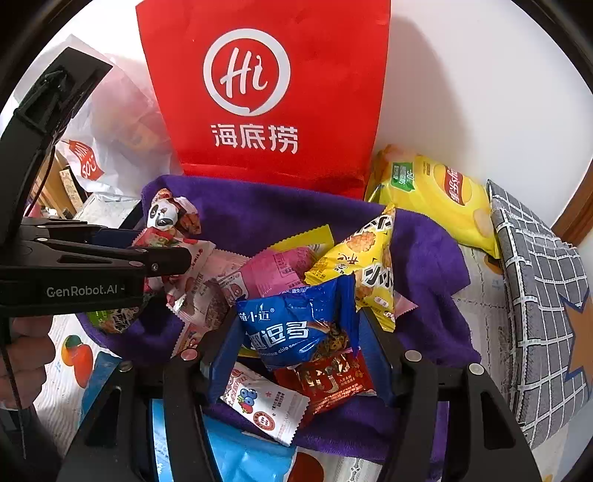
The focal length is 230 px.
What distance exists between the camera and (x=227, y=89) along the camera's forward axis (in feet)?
0.51

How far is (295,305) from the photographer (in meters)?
0.10

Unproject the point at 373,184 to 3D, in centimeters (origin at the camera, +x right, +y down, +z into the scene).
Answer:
(7.8, -7.3, 22.9)

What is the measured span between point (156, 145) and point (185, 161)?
5.9cm

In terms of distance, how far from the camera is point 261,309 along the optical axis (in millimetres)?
103

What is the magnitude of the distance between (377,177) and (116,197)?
1.297 ft

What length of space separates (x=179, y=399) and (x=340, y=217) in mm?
203

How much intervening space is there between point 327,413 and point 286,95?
0.24 metres

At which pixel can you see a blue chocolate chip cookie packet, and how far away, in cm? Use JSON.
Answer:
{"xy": [293, 326], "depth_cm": 10.3}

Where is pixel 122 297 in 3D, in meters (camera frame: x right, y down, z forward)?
(-0.075, 0.019, 0.072)

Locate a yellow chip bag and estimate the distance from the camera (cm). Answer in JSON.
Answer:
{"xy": [437, 193], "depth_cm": 21.4}

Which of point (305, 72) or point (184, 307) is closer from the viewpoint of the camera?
point (305, 72)

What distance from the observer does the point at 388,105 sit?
230 millimetres

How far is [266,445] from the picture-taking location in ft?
0.29

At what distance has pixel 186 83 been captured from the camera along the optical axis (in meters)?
0.15

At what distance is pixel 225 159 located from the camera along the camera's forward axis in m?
0.22

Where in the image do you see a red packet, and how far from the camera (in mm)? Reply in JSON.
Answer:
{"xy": [330, 382], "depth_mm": 131}

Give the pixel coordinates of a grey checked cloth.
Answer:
(537, 278)

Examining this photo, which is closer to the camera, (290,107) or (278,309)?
(278,309)

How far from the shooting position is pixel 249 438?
9.2 cm

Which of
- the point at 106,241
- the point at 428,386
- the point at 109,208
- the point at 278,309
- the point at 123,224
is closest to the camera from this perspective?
the point at 428,386
